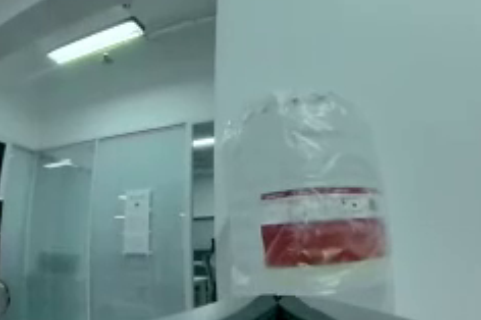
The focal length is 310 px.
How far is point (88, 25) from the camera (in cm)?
263.8
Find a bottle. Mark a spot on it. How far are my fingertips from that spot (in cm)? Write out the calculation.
Where the fingertips would meet: pixel (264, 283), depth: about 10.7 cm
Bottle: pixel (318, 204), depth: about 37.8 cm
Ahead = object depth - fingertip depth = 37.8 - 10.7 = 27.1 cm
Right of the fingertips: about 5.1 cm
Down from the fingertips: about 3.0 cm
Total distance = sqrt(ahead^2 + right^2 + down^2) = sqrt(27.1^2 + 5.1^2 + 3.0^2) = 27.7 cm
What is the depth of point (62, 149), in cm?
324.1
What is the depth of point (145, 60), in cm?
322.5
